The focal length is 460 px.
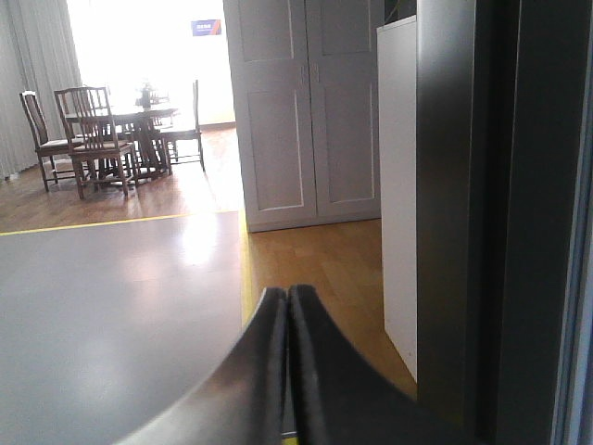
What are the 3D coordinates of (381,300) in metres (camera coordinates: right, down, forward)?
(0.393, 0.389, 1.840)

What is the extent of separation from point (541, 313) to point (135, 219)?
298.9 centimetres

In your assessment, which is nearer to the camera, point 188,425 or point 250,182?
point 188,425

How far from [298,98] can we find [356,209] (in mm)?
716

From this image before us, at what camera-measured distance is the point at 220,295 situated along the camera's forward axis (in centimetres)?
193.6

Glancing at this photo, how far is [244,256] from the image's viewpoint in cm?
229.3

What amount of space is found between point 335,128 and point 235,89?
1.888 feet

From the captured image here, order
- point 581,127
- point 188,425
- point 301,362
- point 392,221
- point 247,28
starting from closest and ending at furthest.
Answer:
point 188,425
point 301,362
point 581,127
point 392,221
point 247,28

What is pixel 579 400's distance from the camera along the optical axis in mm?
326

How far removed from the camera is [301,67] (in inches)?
92.68

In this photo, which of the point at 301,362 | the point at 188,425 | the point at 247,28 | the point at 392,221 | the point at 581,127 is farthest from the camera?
the point at 247,28

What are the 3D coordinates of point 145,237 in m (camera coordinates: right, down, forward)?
(-0.817, 0.197, 2.690)

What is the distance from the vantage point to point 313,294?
109 mm

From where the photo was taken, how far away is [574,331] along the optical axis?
0.326 m

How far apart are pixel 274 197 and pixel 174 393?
4.418 feet

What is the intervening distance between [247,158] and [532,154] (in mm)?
2218

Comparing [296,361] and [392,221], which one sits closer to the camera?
[296,361]

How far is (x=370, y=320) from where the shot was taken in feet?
5.650

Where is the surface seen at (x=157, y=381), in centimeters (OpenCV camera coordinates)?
(-39.6, 55.4, 143.6)

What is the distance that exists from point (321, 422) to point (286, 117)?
2422mm

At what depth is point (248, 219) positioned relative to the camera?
2.579 m

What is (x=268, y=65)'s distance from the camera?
2331 mm
